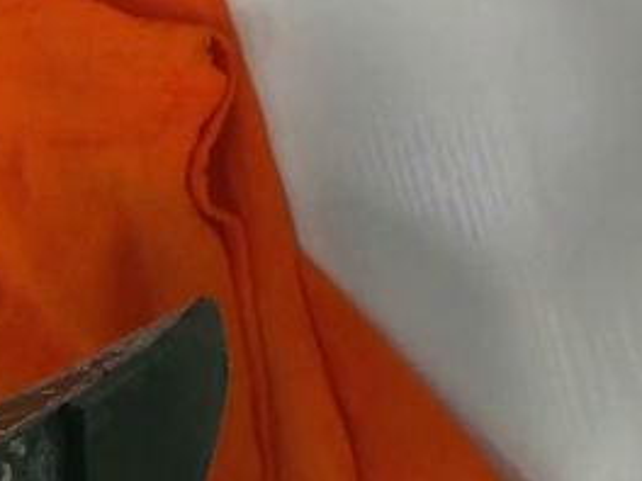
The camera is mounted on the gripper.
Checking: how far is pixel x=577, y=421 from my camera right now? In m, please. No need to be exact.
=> 0.23m
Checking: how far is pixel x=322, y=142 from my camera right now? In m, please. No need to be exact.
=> 0.25m
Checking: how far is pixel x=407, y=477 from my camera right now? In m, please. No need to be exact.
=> 0.25m
